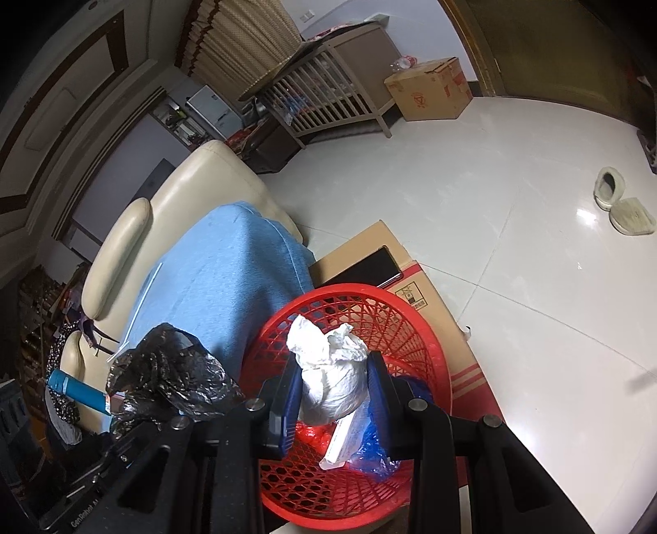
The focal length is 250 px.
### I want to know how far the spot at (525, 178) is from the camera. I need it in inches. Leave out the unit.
31.2

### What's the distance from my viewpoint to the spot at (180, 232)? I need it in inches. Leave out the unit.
31.8

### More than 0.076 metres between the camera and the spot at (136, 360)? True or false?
true

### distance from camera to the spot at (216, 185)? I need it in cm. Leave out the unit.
81.9

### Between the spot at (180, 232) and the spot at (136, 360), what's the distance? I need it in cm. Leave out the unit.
82.7

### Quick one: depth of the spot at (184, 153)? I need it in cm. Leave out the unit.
346.6

